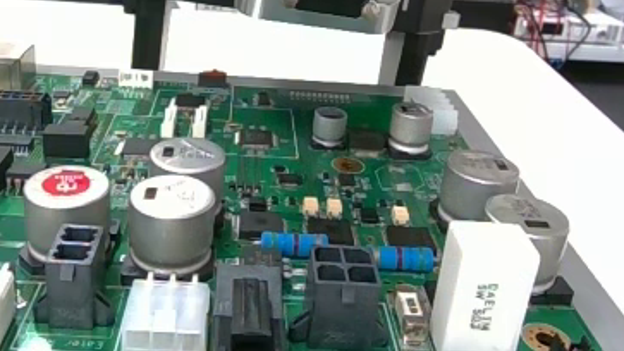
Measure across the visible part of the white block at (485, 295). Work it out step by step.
True span ≈ 1.6 cm
Edge pixels: (438, 286), (527, 304)
Apparent span = √((527 − 438)² + (304 − 286)²) = 91 px
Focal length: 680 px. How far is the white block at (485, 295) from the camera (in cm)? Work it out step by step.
Distance from the camera = focal length × true span / apparent span = 680 × 1.6 / 91 = 12.0 cm
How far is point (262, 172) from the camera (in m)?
0.20
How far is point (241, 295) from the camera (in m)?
0.12
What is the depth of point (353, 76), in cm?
66.9
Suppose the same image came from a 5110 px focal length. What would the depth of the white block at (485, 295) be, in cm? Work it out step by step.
Distance from the camera = focal length × true span / apparent span = 5110 × 1.6 / 91 = 89.8 cm
